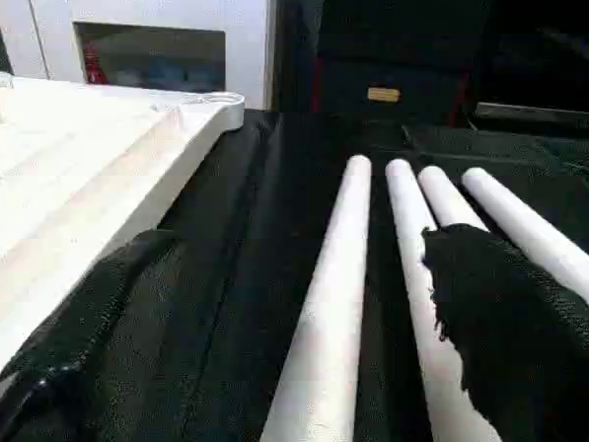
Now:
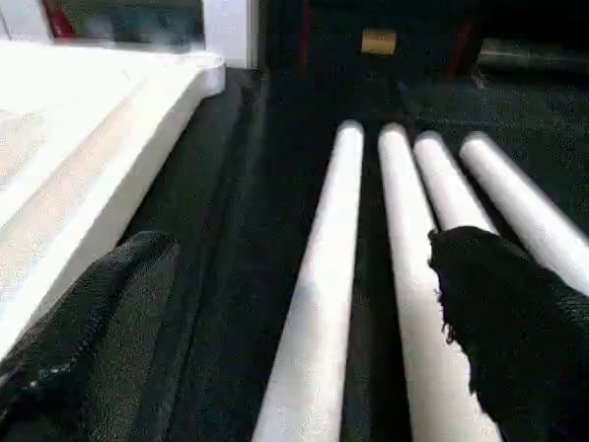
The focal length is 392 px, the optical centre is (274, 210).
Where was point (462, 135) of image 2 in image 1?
[463, 168]
